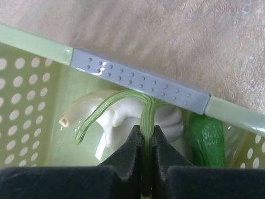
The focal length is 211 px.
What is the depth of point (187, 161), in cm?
8.6
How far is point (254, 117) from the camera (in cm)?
10.6
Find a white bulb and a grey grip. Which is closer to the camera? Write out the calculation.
White bulb: at (118, 113), depth ≈ 16.1 cm
Grey grip: at (140, 81), depth ≈ 11.2 cm
Depths: 11.2 < 16.1
Answer: grey grip
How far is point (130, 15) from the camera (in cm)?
18.7
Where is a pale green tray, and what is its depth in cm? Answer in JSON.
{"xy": [22, 38], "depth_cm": 12.0}
